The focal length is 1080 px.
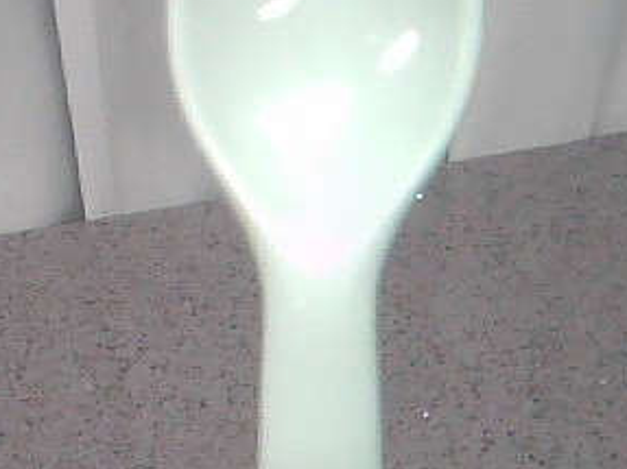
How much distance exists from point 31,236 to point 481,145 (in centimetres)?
27.8

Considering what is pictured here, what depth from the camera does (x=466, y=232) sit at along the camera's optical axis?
625 millimetres

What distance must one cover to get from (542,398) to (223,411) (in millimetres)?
155

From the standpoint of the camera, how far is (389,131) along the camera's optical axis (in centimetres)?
13.1

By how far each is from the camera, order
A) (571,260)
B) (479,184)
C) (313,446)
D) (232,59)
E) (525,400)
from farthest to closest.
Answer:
(479,184) → (571,260) → (525,400) → (232,59) → (313,446)

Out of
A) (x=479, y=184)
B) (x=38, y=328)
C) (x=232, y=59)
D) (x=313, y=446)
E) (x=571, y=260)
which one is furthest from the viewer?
(x=479, y=184)

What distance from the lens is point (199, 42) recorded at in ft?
0.465

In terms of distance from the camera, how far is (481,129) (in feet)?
2.212

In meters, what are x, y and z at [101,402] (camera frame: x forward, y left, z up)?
(0.522, 0.103, -0.082)

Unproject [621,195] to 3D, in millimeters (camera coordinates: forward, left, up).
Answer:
(651, -184, 23)

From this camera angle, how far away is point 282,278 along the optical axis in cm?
12.3

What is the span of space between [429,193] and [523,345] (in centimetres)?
13.8

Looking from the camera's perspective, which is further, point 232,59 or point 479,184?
point 479,184

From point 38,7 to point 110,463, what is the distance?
0.235 m

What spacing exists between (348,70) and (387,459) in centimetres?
37.8

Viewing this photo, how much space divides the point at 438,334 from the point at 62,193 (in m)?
0.231

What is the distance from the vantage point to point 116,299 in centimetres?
58.0

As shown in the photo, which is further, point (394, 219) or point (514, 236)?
point (514, 236)

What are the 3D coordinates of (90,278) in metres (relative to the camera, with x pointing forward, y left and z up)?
(0.594, 0.122, -0.025)

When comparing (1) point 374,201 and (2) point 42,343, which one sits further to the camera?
(2) point 42,343

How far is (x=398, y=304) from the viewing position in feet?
1.896

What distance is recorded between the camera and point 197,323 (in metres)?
0.566

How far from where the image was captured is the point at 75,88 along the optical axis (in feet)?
1.905
